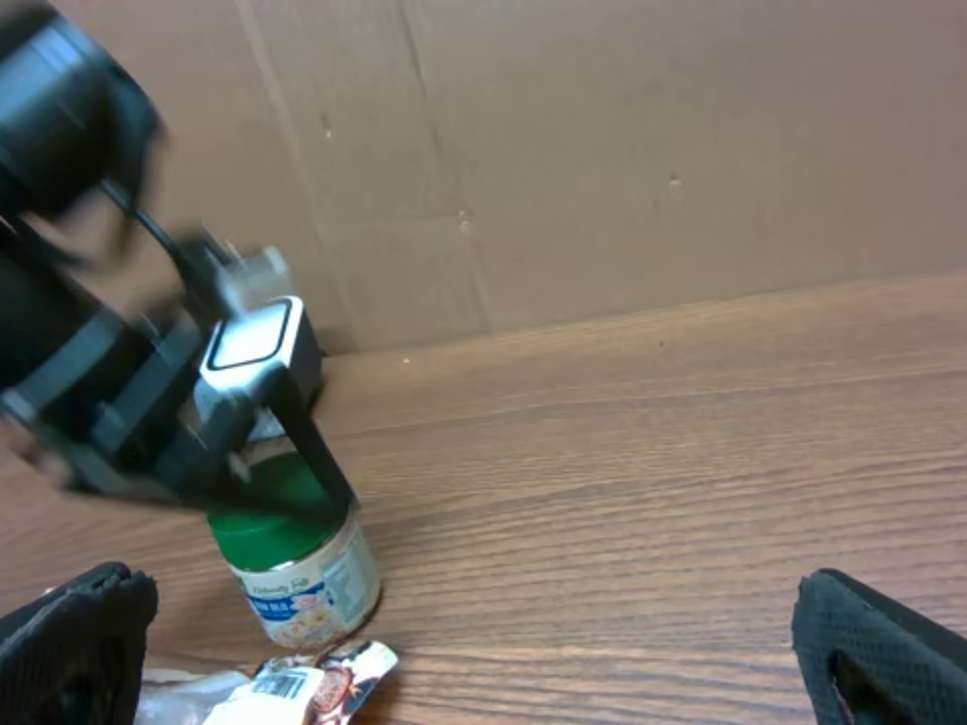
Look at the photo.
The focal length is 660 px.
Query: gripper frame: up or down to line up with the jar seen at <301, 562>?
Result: down
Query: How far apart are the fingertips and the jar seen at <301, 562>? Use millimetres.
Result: 244
